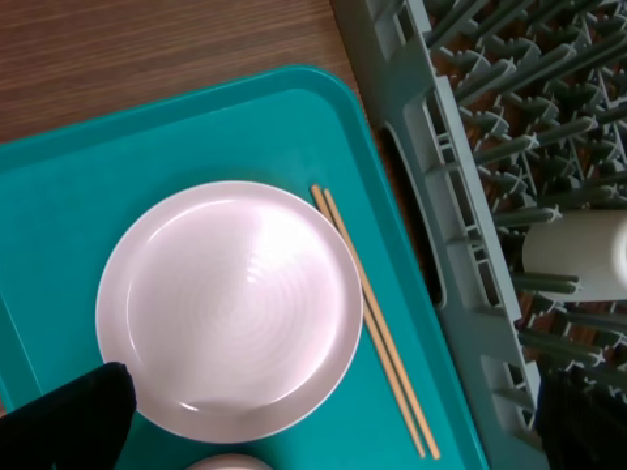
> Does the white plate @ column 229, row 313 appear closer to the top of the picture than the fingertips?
Yep.
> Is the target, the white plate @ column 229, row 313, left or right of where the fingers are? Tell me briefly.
For the white plate @ column 229, row 313, it's left.
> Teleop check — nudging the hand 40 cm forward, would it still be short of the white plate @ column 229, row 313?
nope
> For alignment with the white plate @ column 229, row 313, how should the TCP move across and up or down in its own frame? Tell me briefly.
It's 8.1 cm left and 12.0 cm down.
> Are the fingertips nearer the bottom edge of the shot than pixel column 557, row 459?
Nope.
